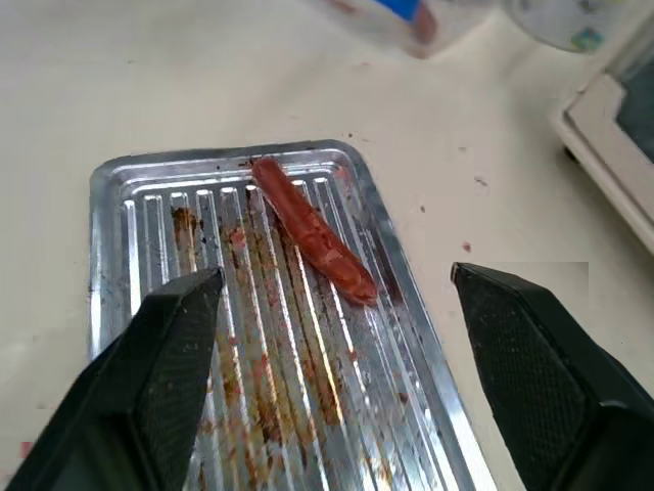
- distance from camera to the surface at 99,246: 18 cm
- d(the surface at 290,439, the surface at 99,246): 12 cm
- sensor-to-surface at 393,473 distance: 15 cm
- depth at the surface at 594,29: 33 cm
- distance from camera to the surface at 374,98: 27 cm
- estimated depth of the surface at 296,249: 20 cm
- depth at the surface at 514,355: 7 cm
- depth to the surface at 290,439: 16 cm
